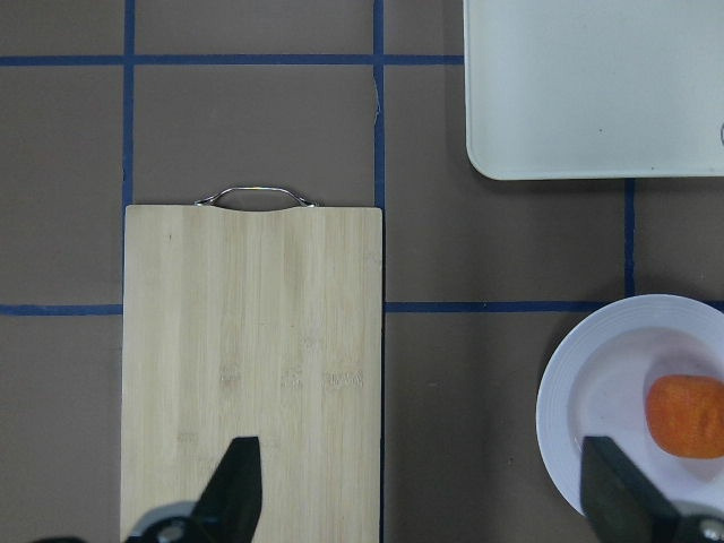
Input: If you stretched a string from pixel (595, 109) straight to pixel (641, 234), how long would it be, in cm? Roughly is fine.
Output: around 13 cm
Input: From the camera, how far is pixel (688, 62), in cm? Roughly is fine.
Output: around 51 cm
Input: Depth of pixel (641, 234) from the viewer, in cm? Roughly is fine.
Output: around 51 cm
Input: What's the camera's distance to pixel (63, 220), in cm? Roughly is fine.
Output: around 51 cm
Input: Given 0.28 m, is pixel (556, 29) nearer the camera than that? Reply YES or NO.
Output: NO
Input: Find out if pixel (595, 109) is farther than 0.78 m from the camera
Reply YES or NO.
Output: NO
